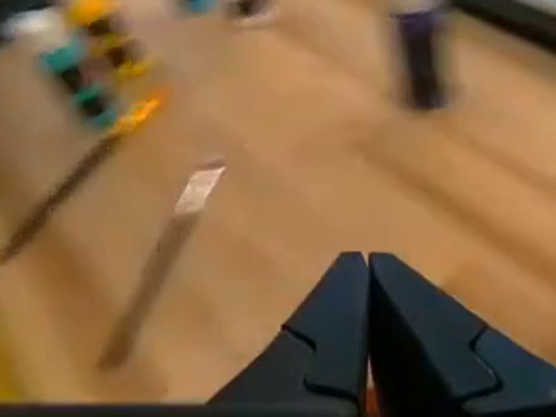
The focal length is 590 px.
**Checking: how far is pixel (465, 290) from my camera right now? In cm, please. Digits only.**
31

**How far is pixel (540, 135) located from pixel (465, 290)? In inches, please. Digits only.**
5

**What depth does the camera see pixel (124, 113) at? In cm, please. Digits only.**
49

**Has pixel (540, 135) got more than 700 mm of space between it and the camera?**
No

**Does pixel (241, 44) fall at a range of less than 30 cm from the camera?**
No

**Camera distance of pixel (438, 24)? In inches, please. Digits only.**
14

